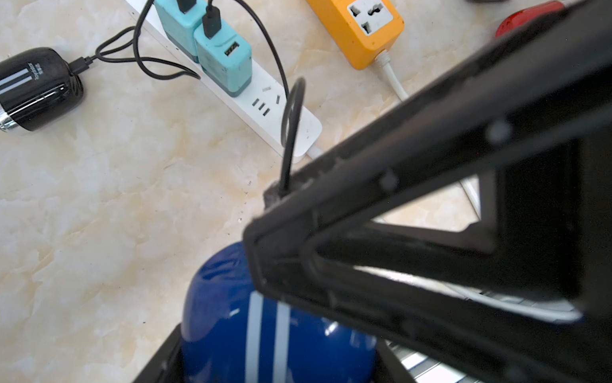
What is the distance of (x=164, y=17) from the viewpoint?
19.3 centimetres

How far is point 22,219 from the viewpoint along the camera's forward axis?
8.10 inches

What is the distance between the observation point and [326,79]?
0.898 ft

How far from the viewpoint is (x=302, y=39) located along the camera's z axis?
0.273 meters

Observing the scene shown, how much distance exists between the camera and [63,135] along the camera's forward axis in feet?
0.720

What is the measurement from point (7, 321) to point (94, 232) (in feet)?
0.306

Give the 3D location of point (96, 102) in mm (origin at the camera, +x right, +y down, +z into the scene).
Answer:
(-198, -78, 228)

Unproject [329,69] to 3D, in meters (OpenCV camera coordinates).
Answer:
(0.022, -0.116, 0.276)

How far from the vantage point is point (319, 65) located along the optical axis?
27.4cm

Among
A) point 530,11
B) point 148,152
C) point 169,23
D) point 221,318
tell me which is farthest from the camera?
point 530,11

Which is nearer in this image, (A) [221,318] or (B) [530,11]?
(A) [221,318]

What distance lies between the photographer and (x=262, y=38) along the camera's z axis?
26.5 cm

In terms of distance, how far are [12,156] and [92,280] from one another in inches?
5.02

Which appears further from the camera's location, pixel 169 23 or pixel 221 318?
pixel 169 23

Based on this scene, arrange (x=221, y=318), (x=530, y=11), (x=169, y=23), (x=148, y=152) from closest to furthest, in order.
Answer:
(x=221, y=318) < (x=169, y=23) < (x=148, y=152) < (x=530, y=11)

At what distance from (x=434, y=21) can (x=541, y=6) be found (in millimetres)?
99

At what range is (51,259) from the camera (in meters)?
0.207

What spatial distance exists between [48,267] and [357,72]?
1.093 ft

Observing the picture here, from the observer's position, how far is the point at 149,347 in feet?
0.710

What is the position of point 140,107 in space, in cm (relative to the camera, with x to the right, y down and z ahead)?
(-15.7, -7.5, 23.6)

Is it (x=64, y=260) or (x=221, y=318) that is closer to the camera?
(x=221, y=318)

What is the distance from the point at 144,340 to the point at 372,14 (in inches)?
13.51

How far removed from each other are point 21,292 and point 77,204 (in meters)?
0.081
